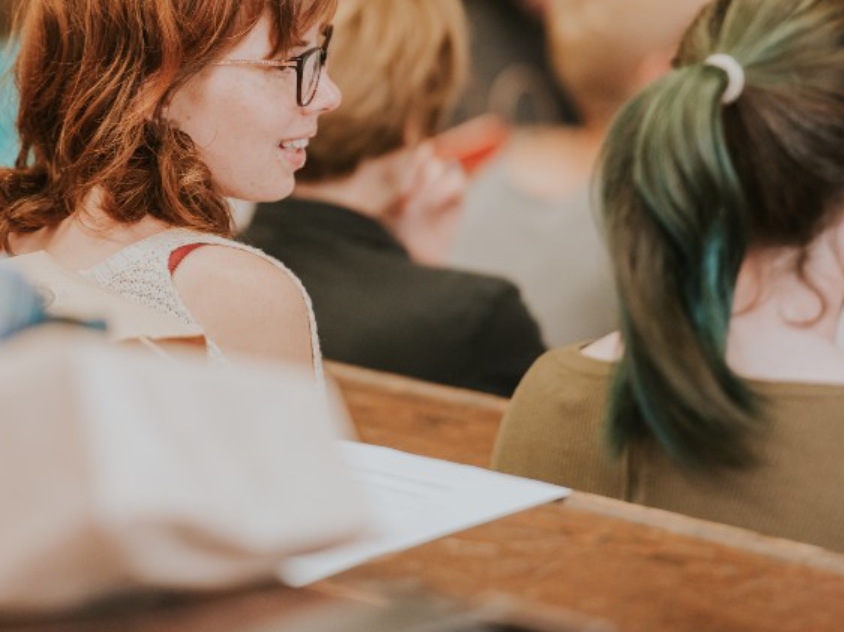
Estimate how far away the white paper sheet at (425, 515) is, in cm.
300.0
